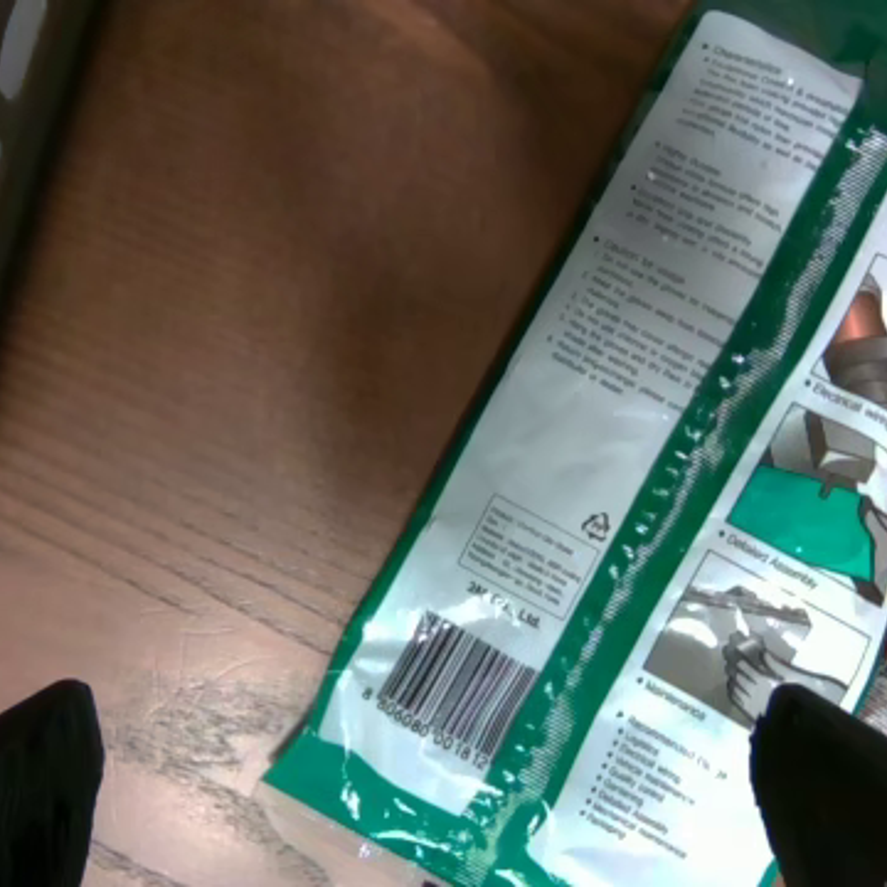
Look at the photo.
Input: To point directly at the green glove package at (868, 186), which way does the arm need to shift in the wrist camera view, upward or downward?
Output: up
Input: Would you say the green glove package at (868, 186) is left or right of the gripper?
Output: right
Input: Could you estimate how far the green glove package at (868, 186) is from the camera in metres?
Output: 0.221
